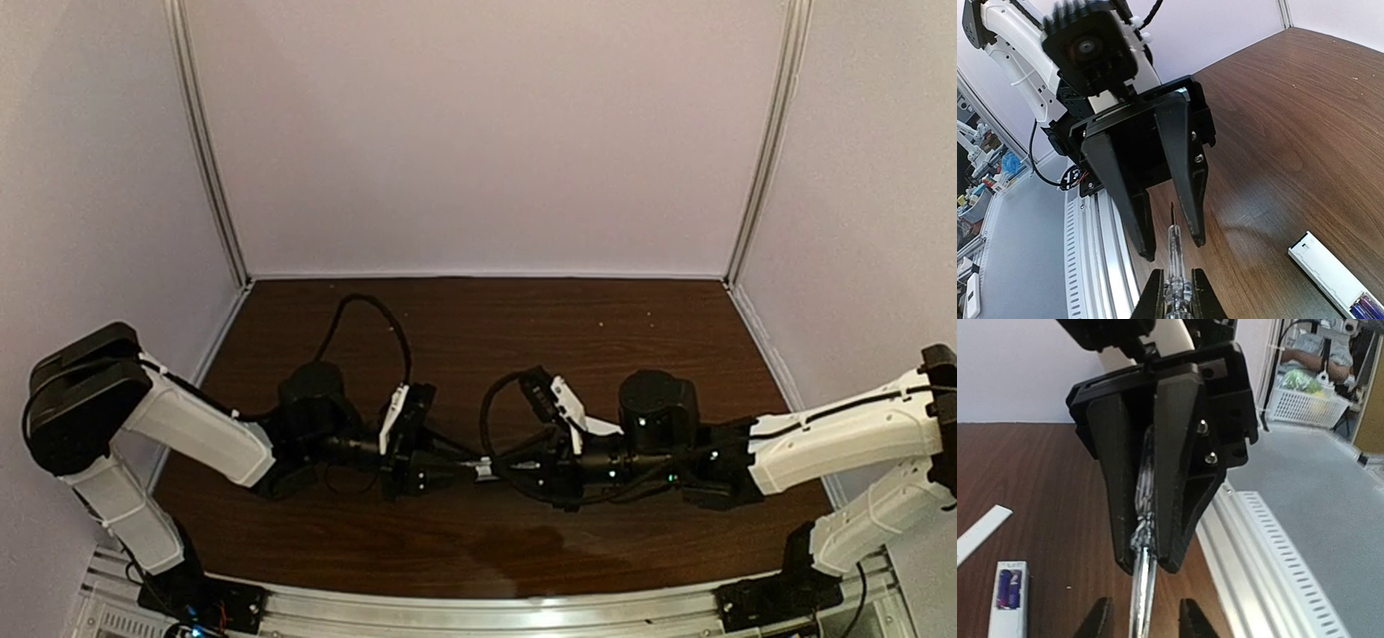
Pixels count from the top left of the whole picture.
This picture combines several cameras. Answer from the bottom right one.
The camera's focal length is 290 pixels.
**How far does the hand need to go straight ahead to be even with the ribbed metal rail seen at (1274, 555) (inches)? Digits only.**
7.4

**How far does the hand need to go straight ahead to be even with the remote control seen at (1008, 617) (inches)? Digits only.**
2.7

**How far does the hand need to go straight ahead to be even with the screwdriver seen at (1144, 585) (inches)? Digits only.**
0.3

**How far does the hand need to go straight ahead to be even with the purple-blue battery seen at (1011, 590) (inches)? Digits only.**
3.9

